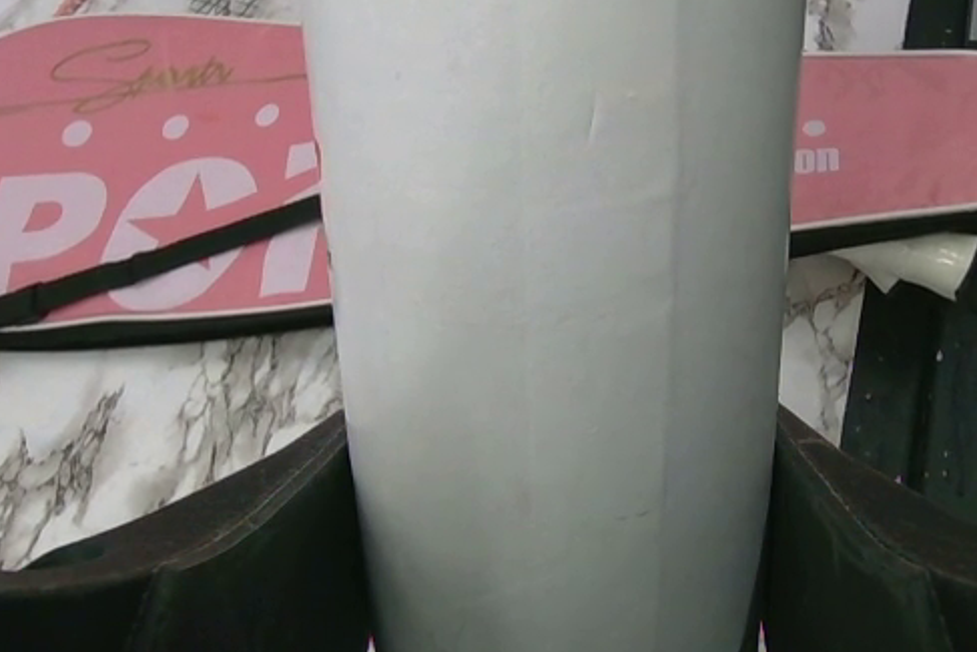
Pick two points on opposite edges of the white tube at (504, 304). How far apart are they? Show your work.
Real size ≈ 5.5 cm
Edges: (334, 304), (781, 304)
Size in pixels = 781 - 334 = 447 px
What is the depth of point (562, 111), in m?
0.08
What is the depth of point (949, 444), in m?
0.35
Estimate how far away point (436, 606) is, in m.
0.10
